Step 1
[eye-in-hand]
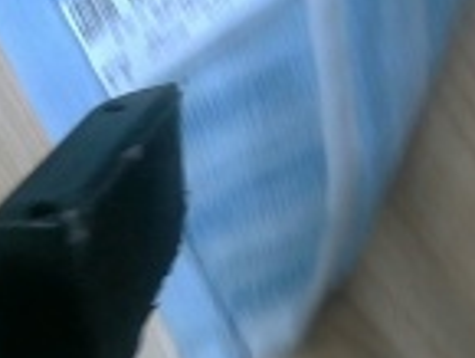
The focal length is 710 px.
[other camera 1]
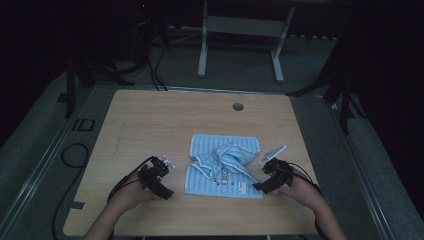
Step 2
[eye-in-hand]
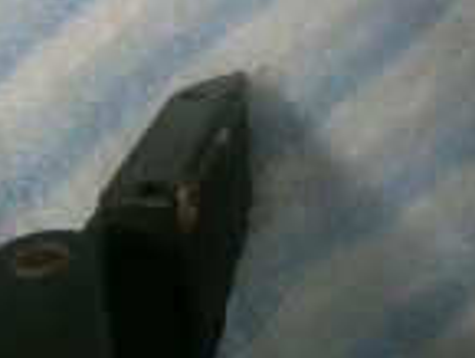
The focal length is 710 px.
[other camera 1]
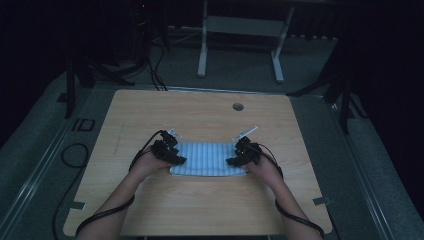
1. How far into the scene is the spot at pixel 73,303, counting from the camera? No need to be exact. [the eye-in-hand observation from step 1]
0.07 m.
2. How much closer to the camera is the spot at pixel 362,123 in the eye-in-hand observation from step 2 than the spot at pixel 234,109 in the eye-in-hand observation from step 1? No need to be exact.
0.04 m.
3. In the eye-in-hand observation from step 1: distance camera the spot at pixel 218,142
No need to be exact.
0.14 m.
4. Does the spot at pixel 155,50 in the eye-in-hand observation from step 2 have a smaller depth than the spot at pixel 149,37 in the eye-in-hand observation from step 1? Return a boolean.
True
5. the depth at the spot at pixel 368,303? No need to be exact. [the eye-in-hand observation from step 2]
0.09 m.
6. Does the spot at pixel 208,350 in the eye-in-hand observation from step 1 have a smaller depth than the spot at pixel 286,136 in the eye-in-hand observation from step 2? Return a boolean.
False
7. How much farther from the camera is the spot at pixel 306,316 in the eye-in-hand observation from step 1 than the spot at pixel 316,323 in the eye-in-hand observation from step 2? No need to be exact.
0.04 m.
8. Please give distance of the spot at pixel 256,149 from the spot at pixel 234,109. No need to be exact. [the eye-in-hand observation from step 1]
0.01 m.
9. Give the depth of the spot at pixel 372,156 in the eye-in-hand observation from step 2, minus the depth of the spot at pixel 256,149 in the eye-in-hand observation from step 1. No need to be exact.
-0.04 m.
